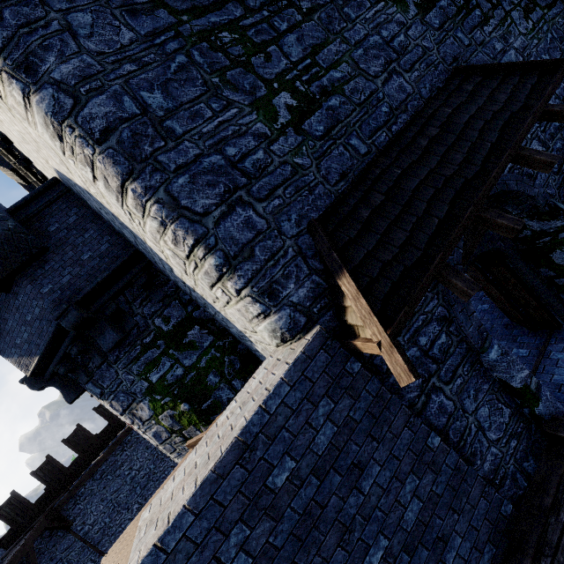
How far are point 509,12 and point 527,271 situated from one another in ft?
17.5

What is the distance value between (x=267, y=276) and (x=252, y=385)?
58.4 inches

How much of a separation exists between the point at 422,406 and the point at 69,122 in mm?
5540

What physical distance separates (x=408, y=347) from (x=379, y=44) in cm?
479

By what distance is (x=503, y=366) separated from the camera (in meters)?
4.04

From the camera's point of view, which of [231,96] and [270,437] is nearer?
[270,437]

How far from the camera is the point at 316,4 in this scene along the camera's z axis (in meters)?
4.29

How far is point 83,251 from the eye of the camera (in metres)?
6.77

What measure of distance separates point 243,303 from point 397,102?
4.00 meters

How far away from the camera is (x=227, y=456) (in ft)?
9.50

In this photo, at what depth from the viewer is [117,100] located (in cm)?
320

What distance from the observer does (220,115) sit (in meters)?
3.55

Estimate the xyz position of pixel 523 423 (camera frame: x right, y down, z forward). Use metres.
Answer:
(3.66, 2.15, 4.28)

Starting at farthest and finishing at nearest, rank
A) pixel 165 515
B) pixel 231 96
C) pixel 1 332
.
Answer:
pixel 1 332, pixel 231 96, pixel 165 515

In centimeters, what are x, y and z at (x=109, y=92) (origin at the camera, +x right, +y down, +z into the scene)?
(-195, -215, 319)

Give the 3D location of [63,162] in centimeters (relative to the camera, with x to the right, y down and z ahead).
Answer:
(-308, -169, 398)

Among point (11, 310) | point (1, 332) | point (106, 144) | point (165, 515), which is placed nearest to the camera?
point (165, 515)

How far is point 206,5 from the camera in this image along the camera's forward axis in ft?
12.2

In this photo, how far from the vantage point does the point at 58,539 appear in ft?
45.4

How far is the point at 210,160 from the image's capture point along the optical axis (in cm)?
342

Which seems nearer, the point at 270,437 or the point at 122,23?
the point at 270,437

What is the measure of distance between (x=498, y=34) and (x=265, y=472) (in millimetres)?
8580

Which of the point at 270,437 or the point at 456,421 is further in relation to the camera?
the point at 456,421
